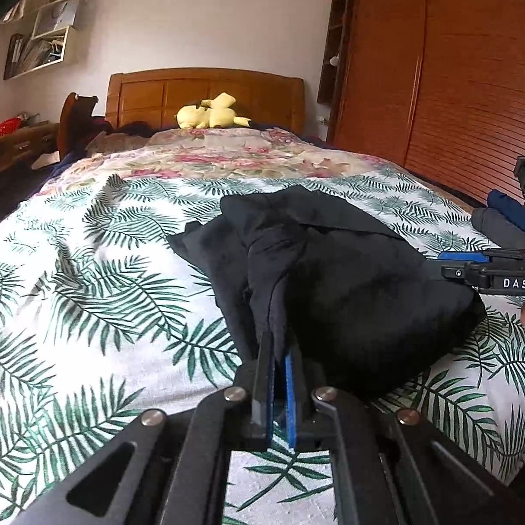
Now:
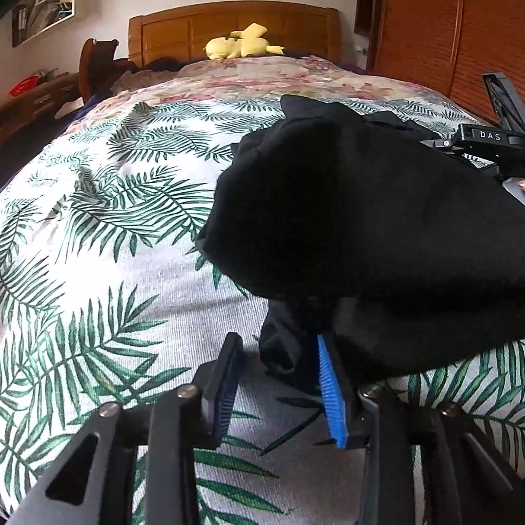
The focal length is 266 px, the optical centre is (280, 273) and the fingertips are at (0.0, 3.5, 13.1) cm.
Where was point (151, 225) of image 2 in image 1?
[130, 321]
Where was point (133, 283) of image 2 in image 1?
[122, 376]
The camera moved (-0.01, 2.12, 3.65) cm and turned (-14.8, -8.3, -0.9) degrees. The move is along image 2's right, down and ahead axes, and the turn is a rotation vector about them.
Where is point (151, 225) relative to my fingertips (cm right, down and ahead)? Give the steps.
Match in image 1: (130, 321)
Lens distortion: too large to triangulate
Depth ≈ 18.5 cm
Right of the camera ≈ -9.9 cm
Down from the camera ≈ -3.6 cm
Offset = (right, down, depth) - fingertips = (-9.9, -3.6, 18.5) - (0.0, 3.5, 13.1) = (-9.9, -7.1, 5.4) cm
Between the fingers? no
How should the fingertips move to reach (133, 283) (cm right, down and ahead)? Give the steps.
Match in image 1: (122, 376)
Lens distortion: too large to triangulate
Depth ≈ 13.9 cm
Right of the camera ≈ -8.6 cm
Down from the camera ≈ 0.6 cm
Offset = (right, down, depth) - fingertips = (-8.6, 0.6, 13.9) - (0.0, 3.5, 13.1) = (-8.6, -2.9, 0.8) cm
Between the fingers? no
